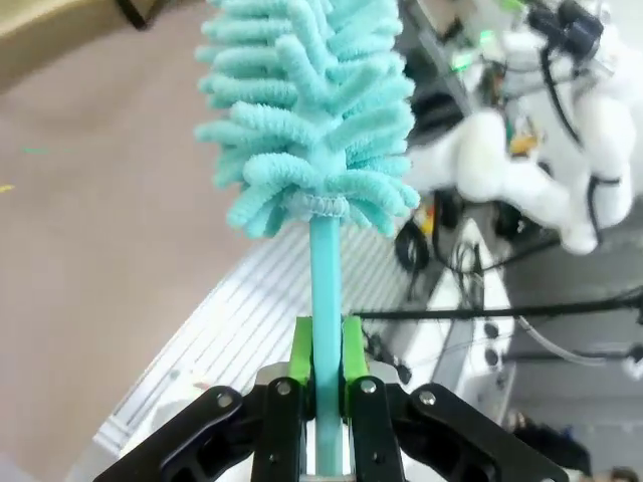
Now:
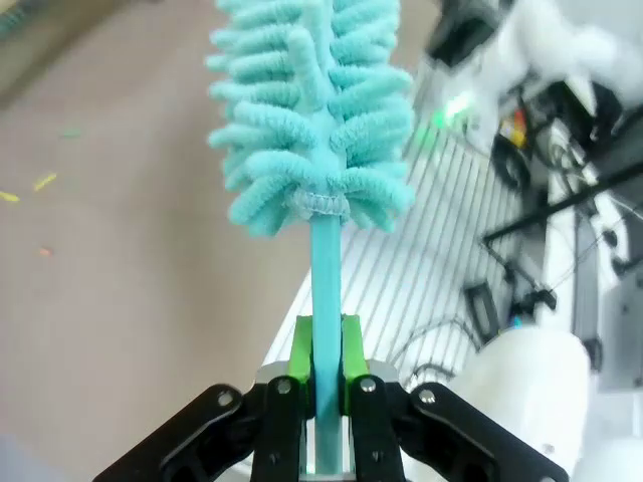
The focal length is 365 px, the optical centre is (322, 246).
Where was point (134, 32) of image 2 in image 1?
[109, 59]
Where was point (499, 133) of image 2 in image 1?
[412, 220]
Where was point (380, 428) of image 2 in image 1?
on the gripper
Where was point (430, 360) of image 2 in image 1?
hidden
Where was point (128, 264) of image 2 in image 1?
[53, 281]
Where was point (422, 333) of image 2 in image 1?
hidden
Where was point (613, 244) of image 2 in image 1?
[491, 340]
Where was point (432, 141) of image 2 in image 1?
hidden
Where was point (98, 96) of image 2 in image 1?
[61, 120]
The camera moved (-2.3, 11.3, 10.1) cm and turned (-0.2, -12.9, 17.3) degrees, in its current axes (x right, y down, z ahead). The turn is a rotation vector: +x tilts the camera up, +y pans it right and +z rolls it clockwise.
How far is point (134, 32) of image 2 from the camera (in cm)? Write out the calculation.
Match in image 1: (109, 59)
Lens distortion: too large to triangulate
Depth ≈ 41.2 cm
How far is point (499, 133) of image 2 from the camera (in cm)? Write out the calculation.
Match in image 1: (412, 220)
Lens distortion: too large to triangulate
Depth ≈ 89.6 cm
